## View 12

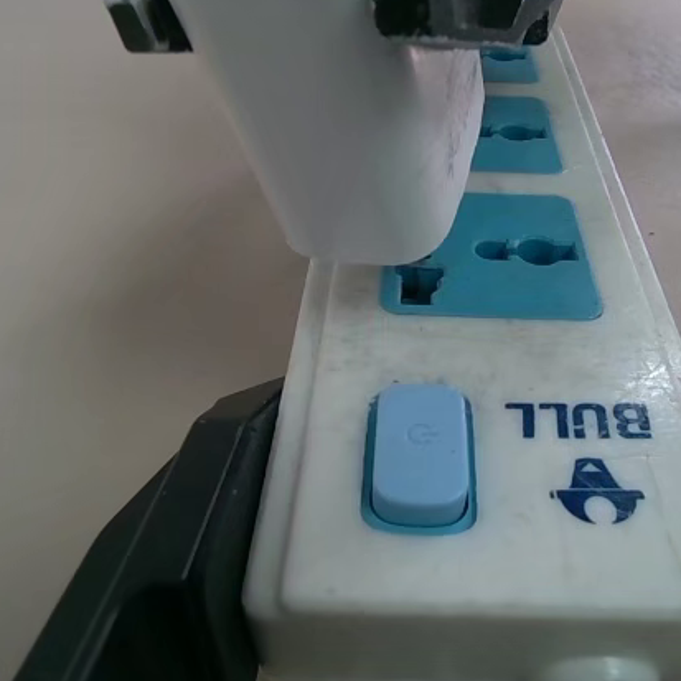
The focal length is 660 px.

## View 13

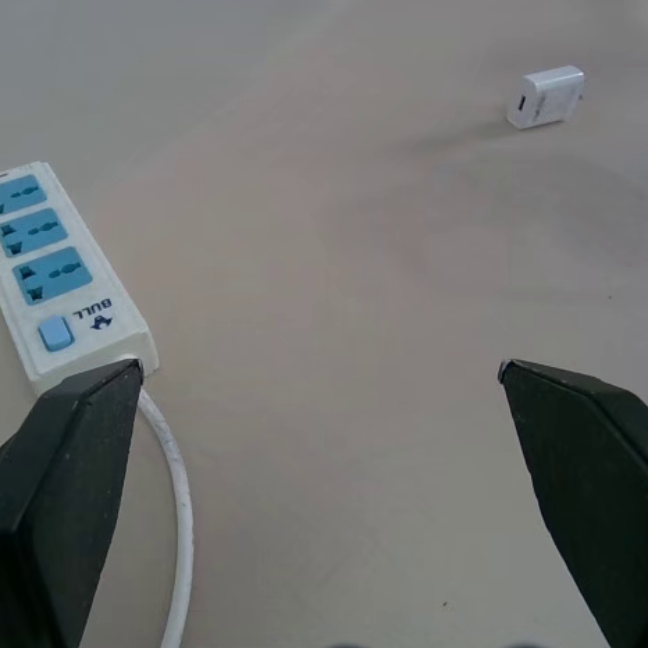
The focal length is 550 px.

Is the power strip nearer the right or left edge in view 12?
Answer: Right.
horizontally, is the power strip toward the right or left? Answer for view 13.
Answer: Left.
